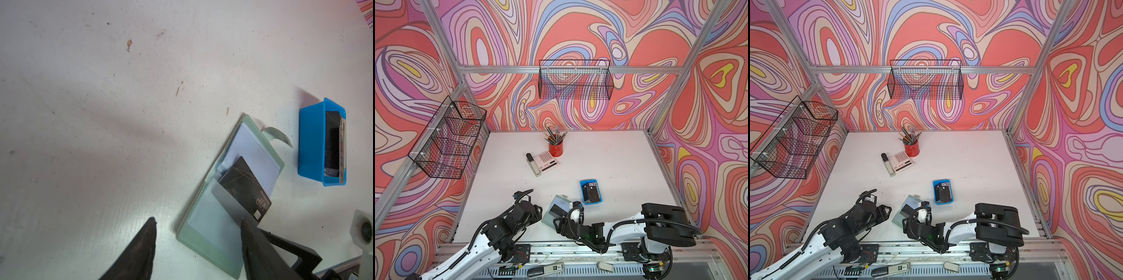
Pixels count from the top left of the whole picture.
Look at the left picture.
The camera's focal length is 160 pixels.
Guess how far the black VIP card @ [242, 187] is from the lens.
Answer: 7.3 inches.
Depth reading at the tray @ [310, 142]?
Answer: 9.6 inches.
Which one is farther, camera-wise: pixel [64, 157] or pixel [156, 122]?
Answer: Pixel [156, 122].
